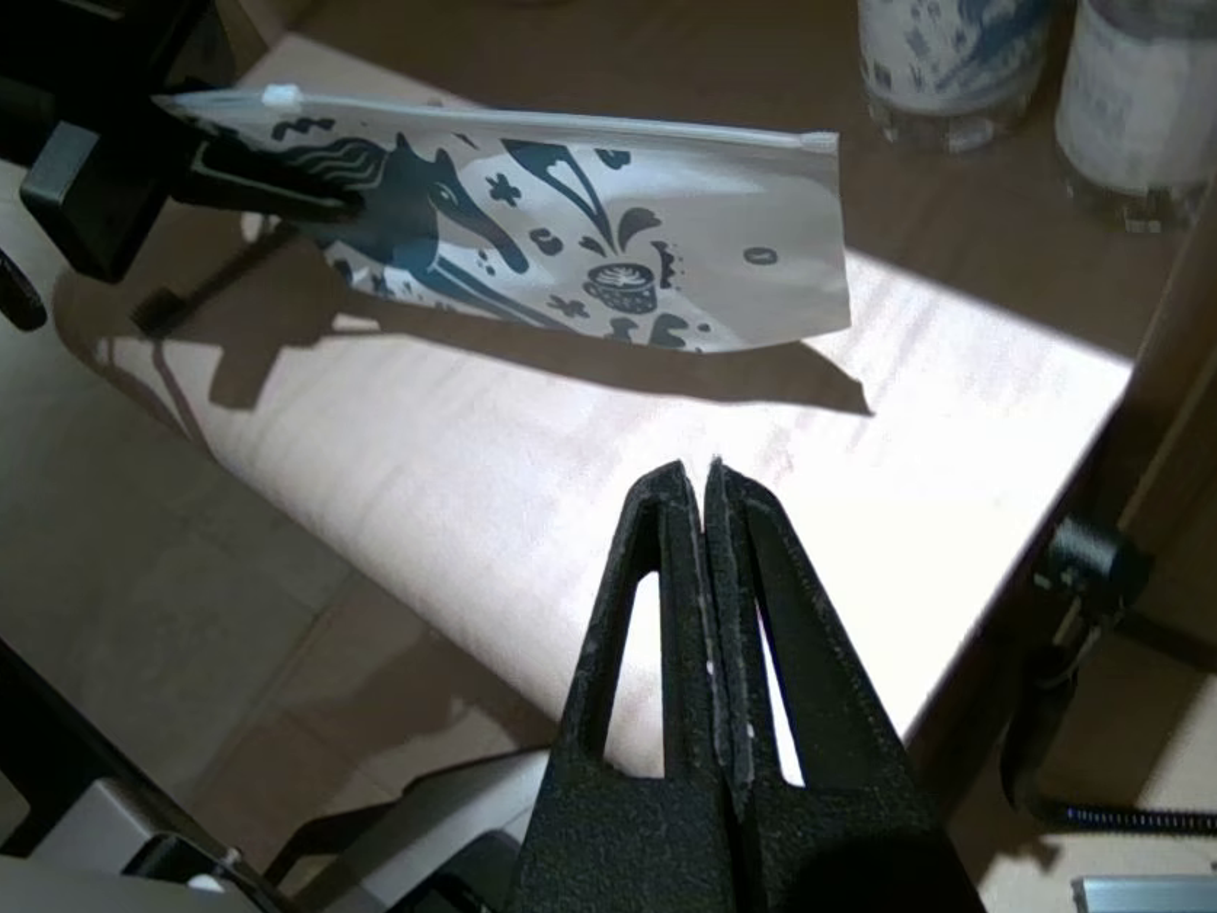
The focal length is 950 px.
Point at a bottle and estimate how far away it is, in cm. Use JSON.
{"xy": [953, 53], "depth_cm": 32.9}
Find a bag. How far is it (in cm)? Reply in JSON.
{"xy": [630, 230], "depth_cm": 27.2}
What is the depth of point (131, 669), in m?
1.347
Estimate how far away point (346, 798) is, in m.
1.172
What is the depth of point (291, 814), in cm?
118.5
